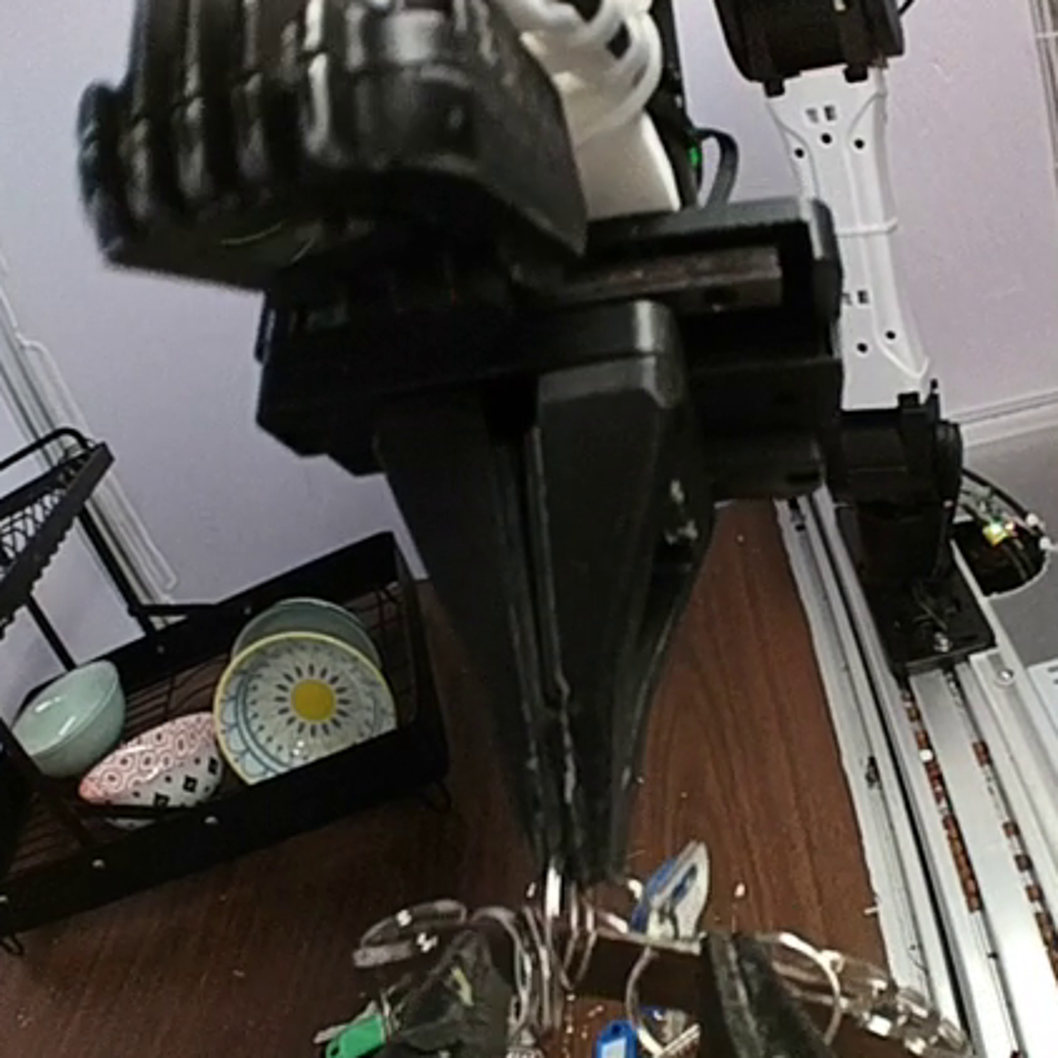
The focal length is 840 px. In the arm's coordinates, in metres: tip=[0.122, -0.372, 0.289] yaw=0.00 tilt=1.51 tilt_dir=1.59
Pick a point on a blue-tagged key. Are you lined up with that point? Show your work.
Blue-tagged key: at (618, 1041)
Where the gripper would land if lowered straight down: (603, 963)
Gap right in the picture: about -0.077 m
Gap up in the picture: about 0.130 m (measured parallel to the ground, though from here the point appears below the landing spot)
Picture right, in the arm's axes = (cos(yaw), sin(yaw)) = (cos(0.00), sin(0.00)) = (1.000, 0.000)
Picture up, in the arm's axes = (-sin(yaw), cos(yaw)) = (0.000, 1.000)
Move = gap right * picture right + gap up * picture up = -0.077 * (1.000, 0.000) + 0.130 * (0.000, 1.000) = (-0.077, 0.130) m
Goal = tip + move = (0.122, -0.372) + (-0.077, 0.130) = (0.045, -0.242) m
Distance to move = sqrt((-0.077)^2 + 0.130^2) = 0.151 m
Lined up (within 0.02 m)? 0.151 >= 0.02, so no
